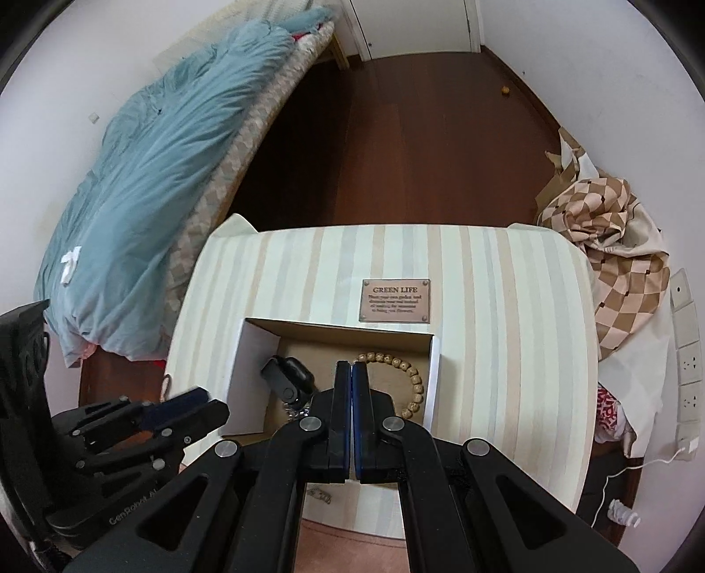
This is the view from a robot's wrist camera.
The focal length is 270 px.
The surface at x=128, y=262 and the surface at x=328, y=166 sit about 91.9 cm from each other.
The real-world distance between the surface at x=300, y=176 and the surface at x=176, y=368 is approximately 97.9 cm.
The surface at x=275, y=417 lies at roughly 27.2 cm from the camera.
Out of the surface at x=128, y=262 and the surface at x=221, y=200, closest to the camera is the surface at x=128, y=262.
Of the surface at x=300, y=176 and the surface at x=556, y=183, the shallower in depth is the surface at x=556, y=183.
